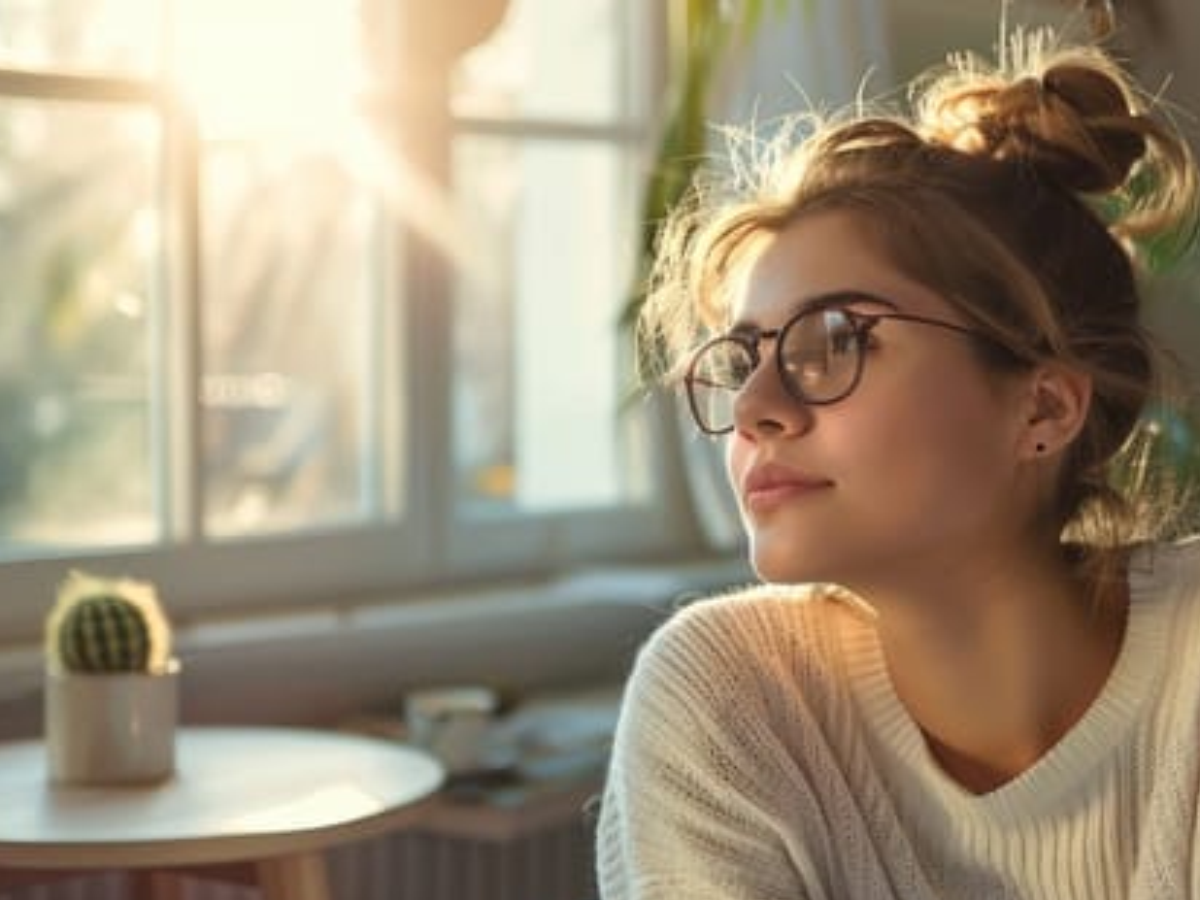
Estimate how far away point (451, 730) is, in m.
2.471
